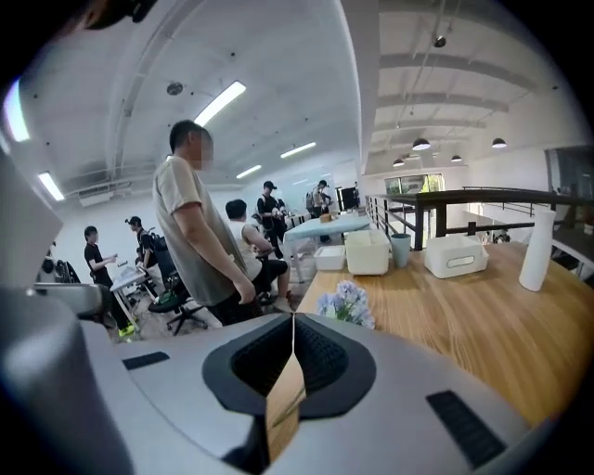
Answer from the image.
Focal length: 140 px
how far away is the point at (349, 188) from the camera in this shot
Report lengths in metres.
~2.946m
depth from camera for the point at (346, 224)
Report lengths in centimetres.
~152.0cm
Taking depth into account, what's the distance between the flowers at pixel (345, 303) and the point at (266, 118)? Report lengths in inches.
~182.2in
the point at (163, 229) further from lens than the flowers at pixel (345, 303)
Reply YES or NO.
YES
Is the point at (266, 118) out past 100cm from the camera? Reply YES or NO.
YES
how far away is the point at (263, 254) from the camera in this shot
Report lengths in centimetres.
~127.0cm
